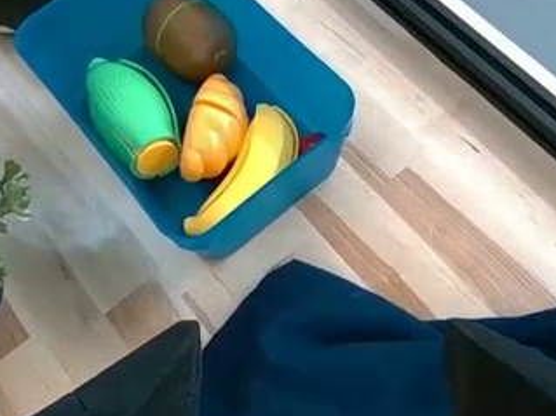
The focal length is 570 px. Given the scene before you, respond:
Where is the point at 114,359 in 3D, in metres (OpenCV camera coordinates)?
(-0.098, 0.091, 0.332)

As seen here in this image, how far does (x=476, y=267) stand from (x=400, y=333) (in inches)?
2.71

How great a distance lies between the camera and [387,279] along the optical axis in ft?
1.096

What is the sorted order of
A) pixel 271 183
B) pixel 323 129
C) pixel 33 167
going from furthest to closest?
pixel 33 167
pixel 323 129
pixel 271 183

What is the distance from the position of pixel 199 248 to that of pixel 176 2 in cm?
16.6

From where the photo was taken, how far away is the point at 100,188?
379 mm

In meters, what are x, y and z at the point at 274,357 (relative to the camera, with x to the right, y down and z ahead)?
(-0.002, 0.078, 0.289)

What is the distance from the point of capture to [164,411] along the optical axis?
7.9cm

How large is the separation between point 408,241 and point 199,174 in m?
0.132

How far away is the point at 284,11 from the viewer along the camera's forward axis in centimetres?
41.4

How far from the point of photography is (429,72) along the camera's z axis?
38.3 centimetres

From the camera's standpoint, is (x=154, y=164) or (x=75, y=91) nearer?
(x=154, y=164)

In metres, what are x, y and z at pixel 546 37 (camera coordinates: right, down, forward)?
(0.643, -0.408, 1.379)

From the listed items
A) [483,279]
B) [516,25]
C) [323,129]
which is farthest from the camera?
[516,25]

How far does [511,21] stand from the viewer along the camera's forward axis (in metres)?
1.404

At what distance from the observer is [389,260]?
0.339m

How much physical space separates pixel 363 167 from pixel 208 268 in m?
0.117

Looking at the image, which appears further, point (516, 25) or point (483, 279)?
point (516, 25)

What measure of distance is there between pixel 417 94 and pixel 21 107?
0.277 meters

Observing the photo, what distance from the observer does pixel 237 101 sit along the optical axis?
1.149 ft

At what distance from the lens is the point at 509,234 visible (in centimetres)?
33.7

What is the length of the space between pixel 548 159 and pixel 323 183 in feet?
0.457

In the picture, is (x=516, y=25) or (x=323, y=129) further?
(x=516, y=25)
